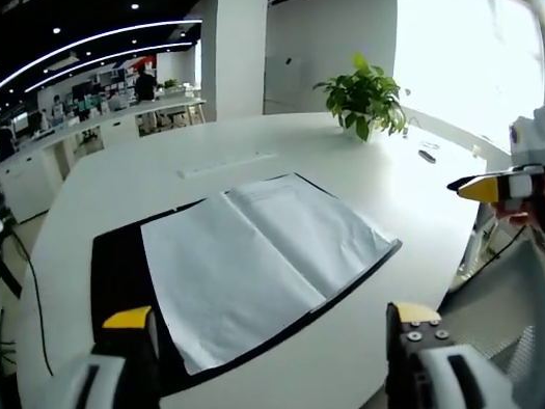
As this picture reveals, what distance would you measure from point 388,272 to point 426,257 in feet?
0.319

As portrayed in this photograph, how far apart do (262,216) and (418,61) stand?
98.73 inches

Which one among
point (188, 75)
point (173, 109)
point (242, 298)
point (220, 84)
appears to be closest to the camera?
point (242, 298)

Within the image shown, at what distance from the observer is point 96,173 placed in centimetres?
56.9

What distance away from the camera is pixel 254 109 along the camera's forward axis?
296.3 centimetres

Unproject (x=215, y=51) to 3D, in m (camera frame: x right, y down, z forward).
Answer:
(-0.714, -1.941, 2.199)

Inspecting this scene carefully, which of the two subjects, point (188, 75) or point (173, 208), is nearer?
point (173, 208)

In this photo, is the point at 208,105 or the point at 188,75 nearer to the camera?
the point at 208,105

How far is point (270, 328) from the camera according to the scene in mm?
216

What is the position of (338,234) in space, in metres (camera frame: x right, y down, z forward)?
(0.110, 0.048, 0.347)

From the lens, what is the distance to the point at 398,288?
262 mm

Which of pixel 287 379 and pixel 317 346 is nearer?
pixel 287 379

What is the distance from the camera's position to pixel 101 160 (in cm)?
67.6

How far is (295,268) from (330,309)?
0.246ft

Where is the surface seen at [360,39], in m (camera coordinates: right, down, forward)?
(1.096, -2.048, 1.974)

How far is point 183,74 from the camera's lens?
525.1cm

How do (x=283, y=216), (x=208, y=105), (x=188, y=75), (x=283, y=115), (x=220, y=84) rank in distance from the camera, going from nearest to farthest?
(x=283, y=216), (x=283, y=115), (x=220, y=84), (x=208, y=105), (x=188, y=75)

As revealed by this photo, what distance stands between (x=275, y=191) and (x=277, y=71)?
3474mm

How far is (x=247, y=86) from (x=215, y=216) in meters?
2.862

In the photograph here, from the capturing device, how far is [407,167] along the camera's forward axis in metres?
0.659

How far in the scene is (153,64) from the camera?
4.540m

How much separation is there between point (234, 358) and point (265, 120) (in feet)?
3.602

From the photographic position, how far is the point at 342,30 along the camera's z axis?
2.102m
